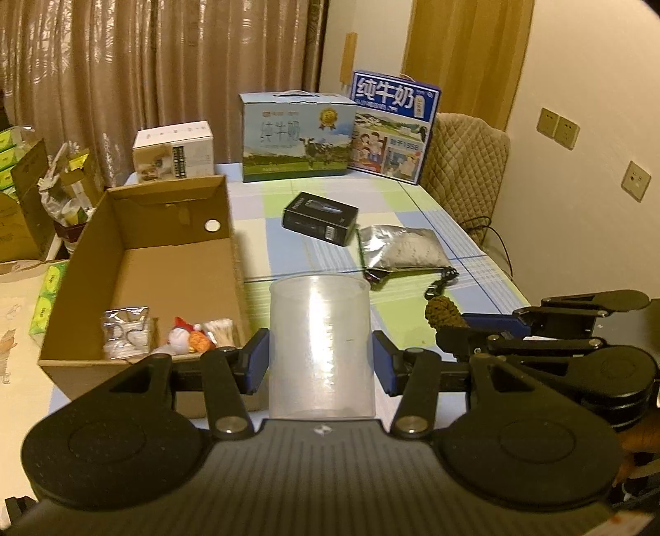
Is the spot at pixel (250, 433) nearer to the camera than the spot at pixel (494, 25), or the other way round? the spot at pixel (250, 433)
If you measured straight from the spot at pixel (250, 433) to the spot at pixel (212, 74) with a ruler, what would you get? around 1.660 meters
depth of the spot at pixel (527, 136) around 0.875 meters
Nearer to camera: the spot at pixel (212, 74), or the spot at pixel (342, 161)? the spot at pixel (342, 161)
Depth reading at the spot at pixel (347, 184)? around 0.776 meters
